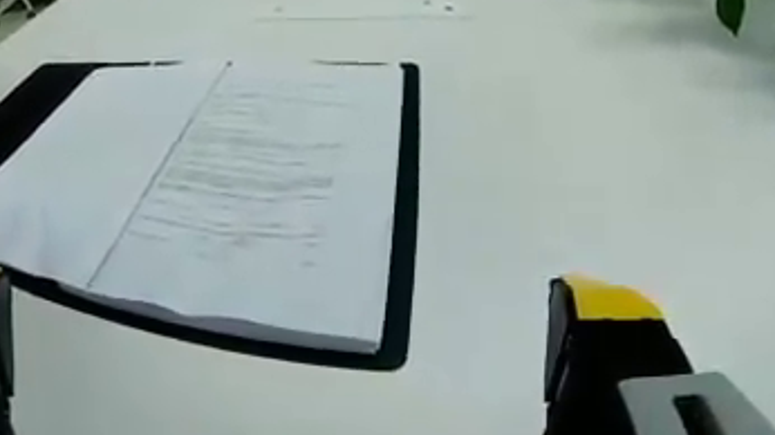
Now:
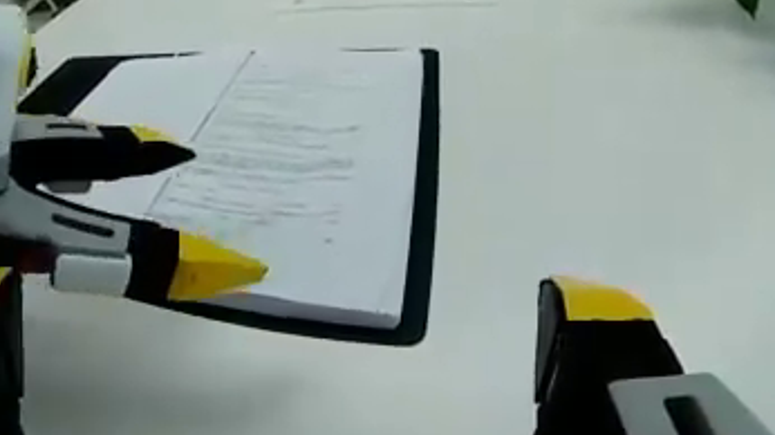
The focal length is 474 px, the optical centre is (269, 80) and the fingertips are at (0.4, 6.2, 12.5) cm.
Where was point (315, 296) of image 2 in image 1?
[294, 321]
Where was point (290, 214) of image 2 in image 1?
[267, 235]
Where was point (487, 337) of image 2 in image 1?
[471, 360]
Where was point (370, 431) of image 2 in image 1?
out of view
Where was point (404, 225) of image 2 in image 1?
[384, 246]
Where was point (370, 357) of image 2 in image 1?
[352, 382]
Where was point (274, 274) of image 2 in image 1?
[252, 298]
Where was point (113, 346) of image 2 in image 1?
[91, 367]
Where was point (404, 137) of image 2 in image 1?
[384, 155]
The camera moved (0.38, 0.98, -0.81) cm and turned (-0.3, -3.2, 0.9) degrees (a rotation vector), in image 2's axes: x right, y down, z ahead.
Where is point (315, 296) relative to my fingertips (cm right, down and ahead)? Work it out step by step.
Same point in image 1: (294, 321)
Lens distortion: too large to triangulate
Depth by eye ≈ 24.5 cm
Right of the camera ≈ 2.6 cm
Down from the camera ≈ 12.1 cm
From the fingertips = (right, down, depth) − fingertips = (2.6, 12.1, 24.5) − (0.4, 6.2, 12.5) = (2.2, 5.9, 12.0) cm
Would the fingertips close on that exact spot? no
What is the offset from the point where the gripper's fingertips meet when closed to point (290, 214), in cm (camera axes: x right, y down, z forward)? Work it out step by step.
Same point in image 1: (267, 235)
Lens distortion: too large to triangulate
Depth by eye ≈ 30.5 cm
Right of the camera ≈ 1.4 cm
Down from the camera ≈ 8.8 cm
From the fingertips = (right, down, depth) − fingertips = (1.4, 8.8, 30.5) − (0.4, 6.2, 12.5) = (1.0, 2.6, 18.0) cm
Would the fingertips close on that exact spot? no
